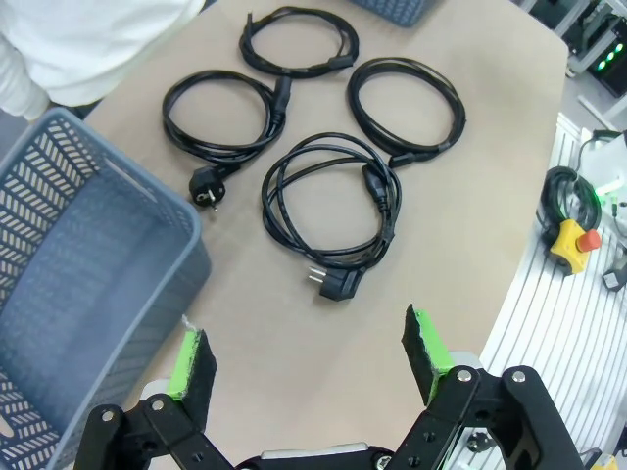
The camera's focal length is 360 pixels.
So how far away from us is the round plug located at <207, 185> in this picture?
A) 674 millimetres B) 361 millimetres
B
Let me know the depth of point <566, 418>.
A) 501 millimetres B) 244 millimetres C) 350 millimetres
A
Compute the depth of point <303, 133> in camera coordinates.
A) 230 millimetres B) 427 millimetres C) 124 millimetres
B
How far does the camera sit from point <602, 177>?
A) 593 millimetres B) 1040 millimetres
A
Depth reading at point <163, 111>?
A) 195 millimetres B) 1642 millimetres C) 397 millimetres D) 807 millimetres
C
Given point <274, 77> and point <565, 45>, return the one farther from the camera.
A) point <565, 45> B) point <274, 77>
A
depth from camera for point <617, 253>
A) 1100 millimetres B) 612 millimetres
B
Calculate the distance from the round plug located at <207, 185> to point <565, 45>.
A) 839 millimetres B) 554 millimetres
A
